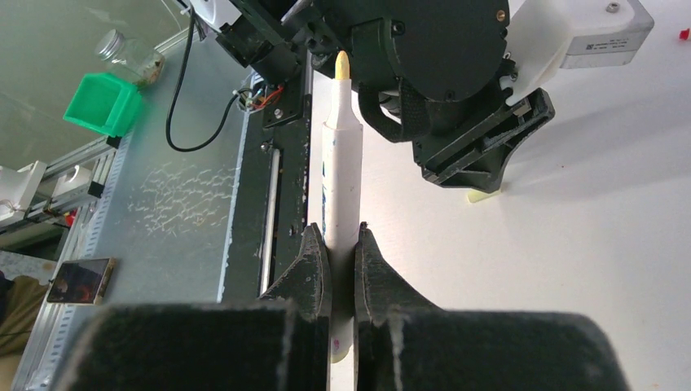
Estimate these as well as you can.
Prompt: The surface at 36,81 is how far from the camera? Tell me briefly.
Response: Roughly 42.5 inches.

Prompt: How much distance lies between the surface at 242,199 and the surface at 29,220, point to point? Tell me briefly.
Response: Just about 26.0 inches.

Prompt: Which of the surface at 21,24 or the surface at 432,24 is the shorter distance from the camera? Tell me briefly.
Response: The surface at 432,24 is in front.

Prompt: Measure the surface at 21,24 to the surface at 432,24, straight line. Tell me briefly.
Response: Straight line: 49.4 inches.

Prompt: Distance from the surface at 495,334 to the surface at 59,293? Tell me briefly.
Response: They're about 31.2 inches apart.

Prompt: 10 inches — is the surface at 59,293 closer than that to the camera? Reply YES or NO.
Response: NO

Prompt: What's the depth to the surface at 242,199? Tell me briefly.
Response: It's roughly 19.7 inches from the lens.

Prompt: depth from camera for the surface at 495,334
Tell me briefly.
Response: Its depth is about 1.3 inches.

